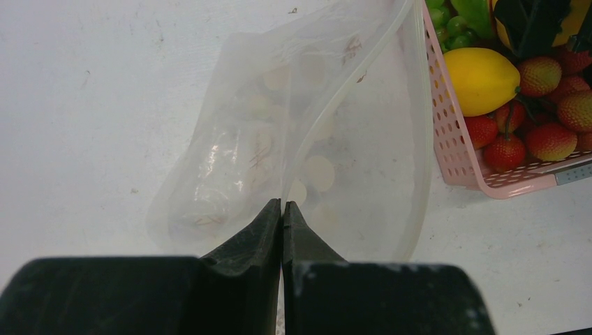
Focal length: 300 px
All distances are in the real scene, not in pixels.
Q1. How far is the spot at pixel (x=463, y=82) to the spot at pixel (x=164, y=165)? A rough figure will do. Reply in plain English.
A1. Close to 33 cm.

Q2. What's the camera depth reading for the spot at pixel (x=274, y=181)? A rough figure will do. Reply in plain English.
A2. Depth: 35 cm.

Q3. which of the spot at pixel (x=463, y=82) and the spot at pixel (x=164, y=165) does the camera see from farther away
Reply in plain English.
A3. Probably the spot at pixel (x=164, y=165).

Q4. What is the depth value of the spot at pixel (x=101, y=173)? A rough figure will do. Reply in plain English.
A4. The camera is 35 cm from the spot at pixel (x=101, y=173).

